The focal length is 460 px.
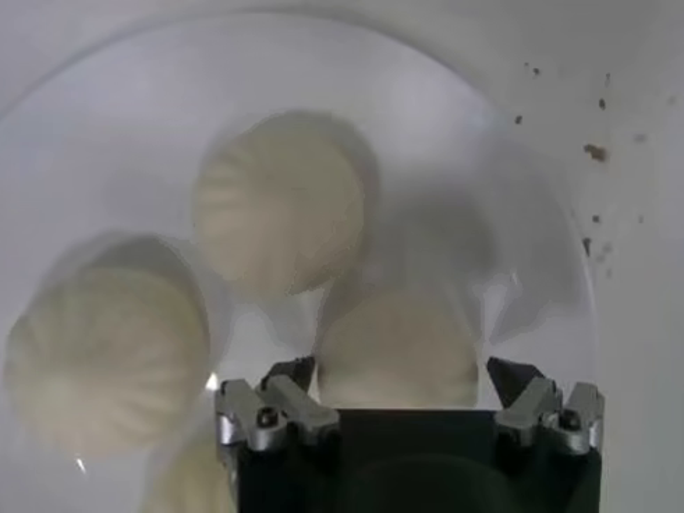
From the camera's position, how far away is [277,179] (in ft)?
0.709

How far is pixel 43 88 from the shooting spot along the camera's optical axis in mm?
211

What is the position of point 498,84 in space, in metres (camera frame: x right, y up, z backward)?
(0.088, 0.097, -0.253)

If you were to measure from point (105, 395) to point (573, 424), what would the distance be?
6.75 inches

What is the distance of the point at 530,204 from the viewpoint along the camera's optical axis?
9.27 inches

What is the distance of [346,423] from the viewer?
6.39 inches

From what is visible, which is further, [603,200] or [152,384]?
[603,200]

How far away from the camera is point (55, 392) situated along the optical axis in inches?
7.09

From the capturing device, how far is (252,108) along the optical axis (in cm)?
23.1

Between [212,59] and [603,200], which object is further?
[603,200]

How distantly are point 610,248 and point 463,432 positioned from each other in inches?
6.46

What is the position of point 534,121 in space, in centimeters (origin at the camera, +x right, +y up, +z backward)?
(10.9, 7.6, -25.4)

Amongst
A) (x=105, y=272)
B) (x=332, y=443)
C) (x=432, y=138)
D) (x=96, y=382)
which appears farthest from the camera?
(x=432, y=138)

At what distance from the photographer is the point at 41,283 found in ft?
0.726

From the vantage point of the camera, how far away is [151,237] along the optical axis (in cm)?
23.0

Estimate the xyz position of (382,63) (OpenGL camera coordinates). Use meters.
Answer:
(0.020, 0.095, -0.228)

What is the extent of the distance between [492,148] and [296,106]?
0.102m

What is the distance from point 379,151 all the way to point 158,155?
0.353 ft

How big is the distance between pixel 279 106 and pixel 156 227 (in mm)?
84

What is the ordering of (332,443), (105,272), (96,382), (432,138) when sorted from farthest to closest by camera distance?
(432,138)
(105,272)
(96,382)
(332,443)

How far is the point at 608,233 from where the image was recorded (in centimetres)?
25.4

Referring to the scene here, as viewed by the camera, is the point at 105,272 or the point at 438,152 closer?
the point at 105,272

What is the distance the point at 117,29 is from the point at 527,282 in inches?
9.68
